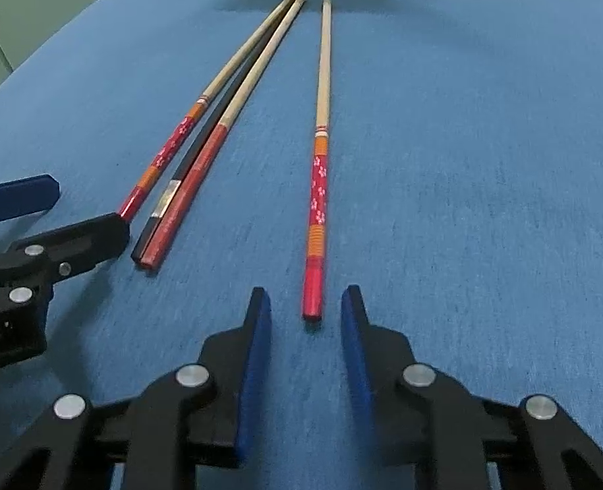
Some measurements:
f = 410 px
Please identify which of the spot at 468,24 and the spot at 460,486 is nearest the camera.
spot at 460,486
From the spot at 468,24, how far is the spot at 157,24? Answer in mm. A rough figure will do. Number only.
249
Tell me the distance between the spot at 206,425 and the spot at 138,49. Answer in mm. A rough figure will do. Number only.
287
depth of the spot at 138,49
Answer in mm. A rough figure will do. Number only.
265
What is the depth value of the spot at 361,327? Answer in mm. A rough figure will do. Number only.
101
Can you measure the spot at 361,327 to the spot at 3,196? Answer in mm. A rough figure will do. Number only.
173
